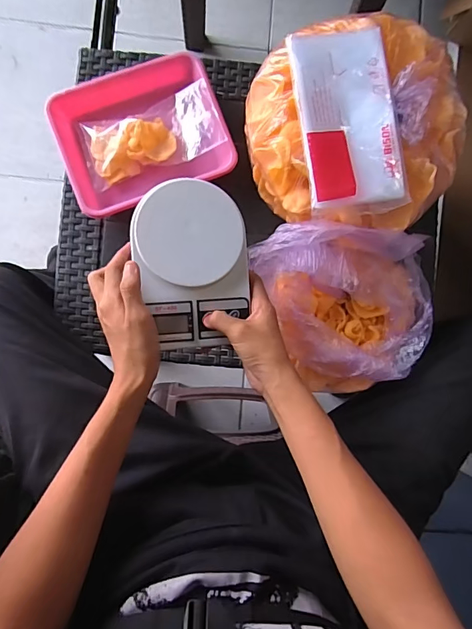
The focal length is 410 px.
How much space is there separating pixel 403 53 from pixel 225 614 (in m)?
0.614

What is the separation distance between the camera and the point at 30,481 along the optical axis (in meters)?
0.433

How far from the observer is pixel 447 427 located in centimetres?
48.0

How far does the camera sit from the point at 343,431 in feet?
1.697

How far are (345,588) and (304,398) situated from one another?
6.77 inches

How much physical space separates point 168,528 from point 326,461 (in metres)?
0.162

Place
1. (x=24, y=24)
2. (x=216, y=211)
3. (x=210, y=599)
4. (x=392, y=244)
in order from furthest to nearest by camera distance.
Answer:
1. (x=24, y=24)
2. (x=392, y=244)
3. (x=216, y=211)
4. (x=210, y=599)

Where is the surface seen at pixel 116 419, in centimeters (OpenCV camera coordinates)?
(-11.1, 9.8, 37.9)

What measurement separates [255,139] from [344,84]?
0.384ft

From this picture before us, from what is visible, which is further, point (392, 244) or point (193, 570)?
point (392, 244)

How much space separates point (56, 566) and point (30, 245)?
2.856 ft

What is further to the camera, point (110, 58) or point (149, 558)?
point (110, 58)

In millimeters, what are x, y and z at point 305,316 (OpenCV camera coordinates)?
(86, 2, 505)

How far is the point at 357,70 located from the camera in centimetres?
45.2

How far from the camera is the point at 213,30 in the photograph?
1045 mm

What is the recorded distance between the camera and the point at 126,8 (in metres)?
1.038

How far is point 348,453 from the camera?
0.389 m

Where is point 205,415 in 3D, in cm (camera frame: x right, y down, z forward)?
(-7.9, 25.8, 103.2)

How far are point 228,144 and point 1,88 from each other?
809 mm

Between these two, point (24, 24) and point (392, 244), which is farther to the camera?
point (24, 24)

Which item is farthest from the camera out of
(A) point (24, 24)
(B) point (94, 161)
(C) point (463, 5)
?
(A) point (24, 24)

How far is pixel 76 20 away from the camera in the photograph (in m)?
1.026

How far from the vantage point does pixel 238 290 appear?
46.0cm
